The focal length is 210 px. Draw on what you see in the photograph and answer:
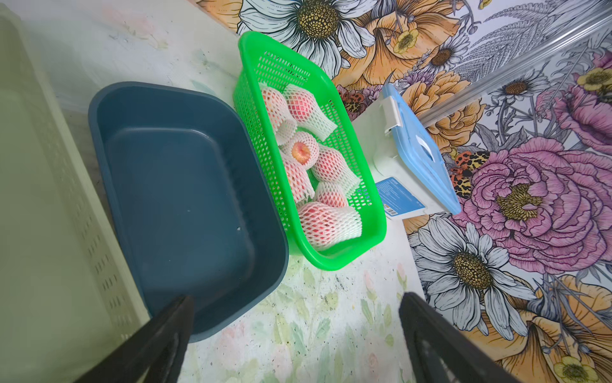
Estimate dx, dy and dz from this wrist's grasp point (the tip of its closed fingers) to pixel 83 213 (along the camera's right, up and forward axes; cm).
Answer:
(-16.4, 3.1, 6.7)

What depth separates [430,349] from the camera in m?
0.08

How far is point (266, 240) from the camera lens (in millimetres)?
294

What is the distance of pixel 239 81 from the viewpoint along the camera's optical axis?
36.4cm

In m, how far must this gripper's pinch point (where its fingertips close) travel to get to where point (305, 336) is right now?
0.28

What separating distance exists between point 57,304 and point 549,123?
101.9cm

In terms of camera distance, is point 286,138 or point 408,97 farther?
point 408,97

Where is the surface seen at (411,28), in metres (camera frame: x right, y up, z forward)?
(0.290, 0.376, 0.549)

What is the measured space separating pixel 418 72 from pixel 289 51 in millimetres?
475

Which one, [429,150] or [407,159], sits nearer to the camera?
[407,159]

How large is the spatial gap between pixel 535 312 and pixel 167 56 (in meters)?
0.98

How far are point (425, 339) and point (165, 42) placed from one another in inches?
18.08

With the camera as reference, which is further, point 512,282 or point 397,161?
point 512,282

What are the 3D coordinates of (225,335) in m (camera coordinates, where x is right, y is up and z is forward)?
(-0.086, -0.163, 0.248)

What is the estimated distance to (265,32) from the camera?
0.52m

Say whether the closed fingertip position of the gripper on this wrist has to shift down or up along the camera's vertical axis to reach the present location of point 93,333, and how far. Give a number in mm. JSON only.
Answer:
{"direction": "down", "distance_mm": 67}

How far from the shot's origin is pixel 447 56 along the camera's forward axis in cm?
62.6

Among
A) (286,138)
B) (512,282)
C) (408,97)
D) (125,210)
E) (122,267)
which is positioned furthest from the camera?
(408,97)

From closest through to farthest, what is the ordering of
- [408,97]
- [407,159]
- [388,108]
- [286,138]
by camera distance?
[286,138]
[407,159]
[388,108]
[408,97]

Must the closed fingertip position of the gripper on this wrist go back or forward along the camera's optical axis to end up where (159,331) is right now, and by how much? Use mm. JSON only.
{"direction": "back", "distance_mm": 22}

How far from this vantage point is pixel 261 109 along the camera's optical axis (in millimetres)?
293

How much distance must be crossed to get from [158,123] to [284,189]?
18.0cm

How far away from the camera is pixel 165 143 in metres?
0.28

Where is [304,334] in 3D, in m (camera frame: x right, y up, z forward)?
(0.007, -0.209, 0.321)

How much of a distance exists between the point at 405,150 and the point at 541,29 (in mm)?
584

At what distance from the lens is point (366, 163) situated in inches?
18.33

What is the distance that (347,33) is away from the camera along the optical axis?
543 millimetres
